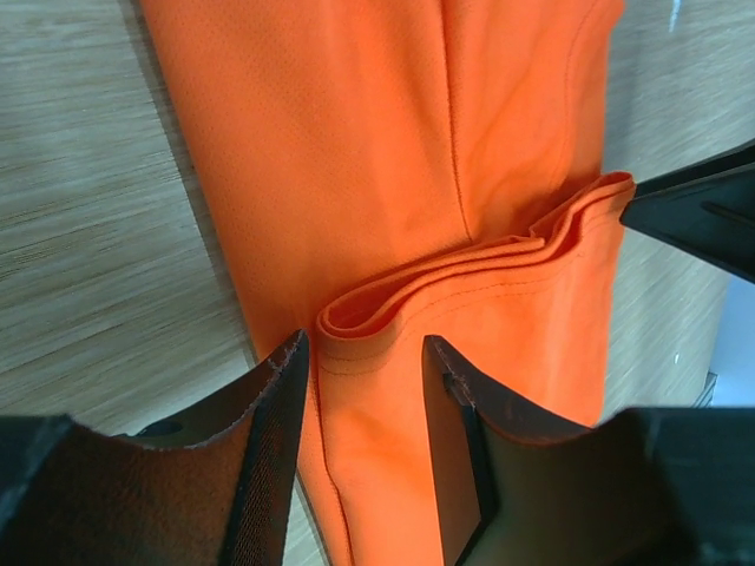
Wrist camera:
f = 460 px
[request] left shift needed to align gripper with the orange cloth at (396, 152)? (yes/no)
[reply] No.
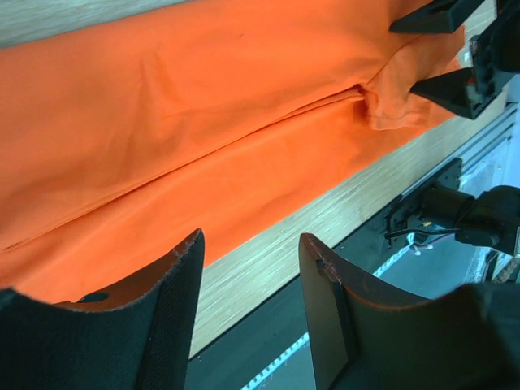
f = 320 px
[request] left shift needed to align gripper with the orange cloth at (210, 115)? (yes/no)
[reply] Yes.
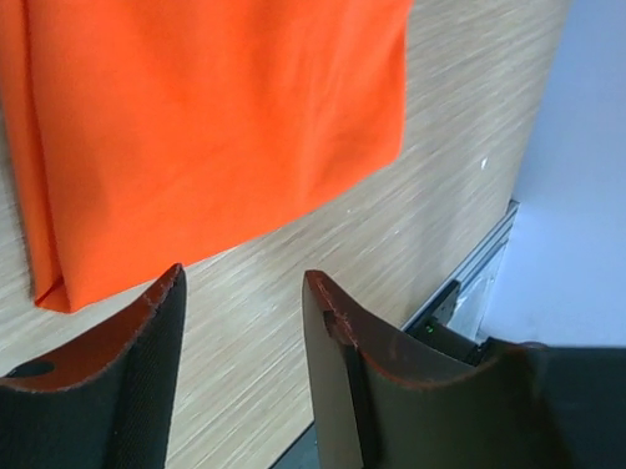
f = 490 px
[request] left shift needed to align gripper with the orange cloth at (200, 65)? (yes/no)
[reply] Yes.
